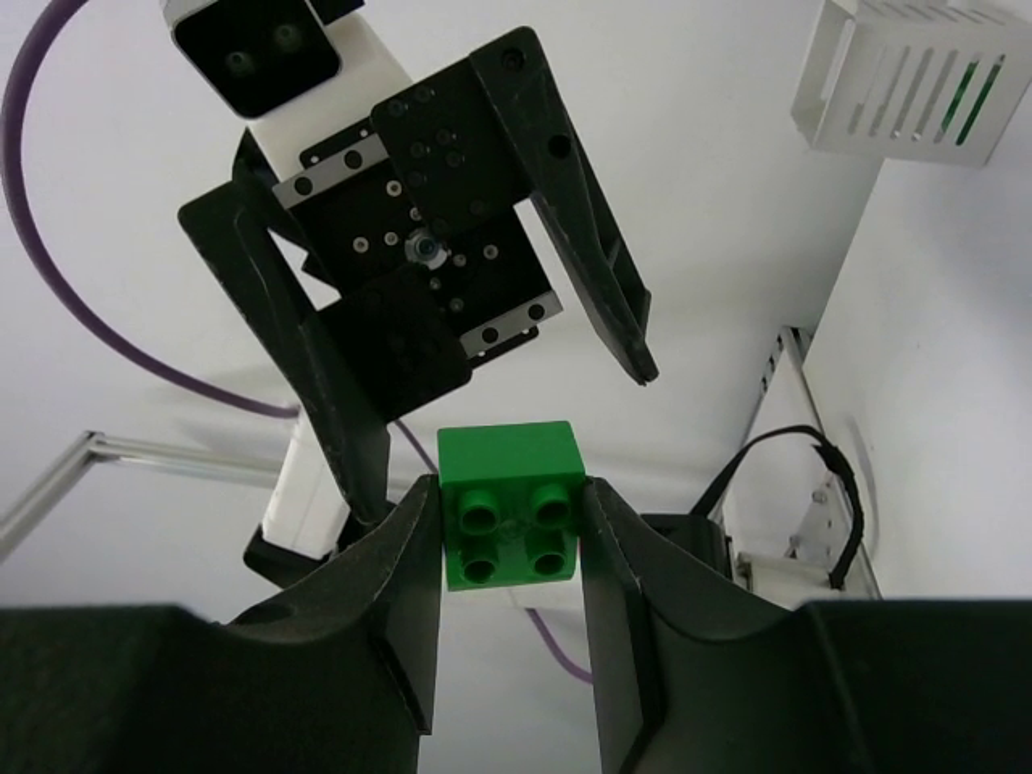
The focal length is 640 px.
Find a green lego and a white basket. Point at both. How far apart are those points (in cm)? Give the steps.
Green lego: at (510, 476), depth ≈ 13.6 cm
White basket: at (923, 81), depth ≈ 35.8 cm
Gap across the image ≈ 30.2 cm
Depth gap = 35.8 - 13.6 = 22.2 cm
Total distance = √(gap across the image² + depth gap²) = √(30.2² + 22.2²) = 37.5 cm
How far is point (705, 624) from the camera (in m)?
0.064
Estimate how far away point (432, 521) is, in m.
0.119
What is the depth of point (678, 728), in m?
0.063
